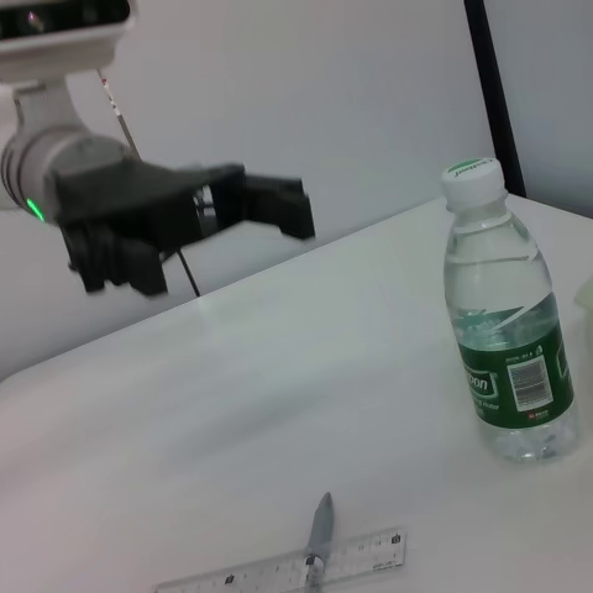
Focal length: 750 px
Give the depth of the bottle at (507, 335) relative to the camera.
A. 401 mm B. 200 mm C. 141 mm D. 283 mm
A
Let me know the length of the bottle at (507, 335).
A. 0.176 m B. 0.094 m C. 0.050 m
A
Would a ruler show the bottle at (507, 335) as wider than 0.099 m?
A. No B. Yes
A
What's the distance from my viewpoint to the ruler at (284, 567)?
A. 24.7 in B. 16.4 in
B
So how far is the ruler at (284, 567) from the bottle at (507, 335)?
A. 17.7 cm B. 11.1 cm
A
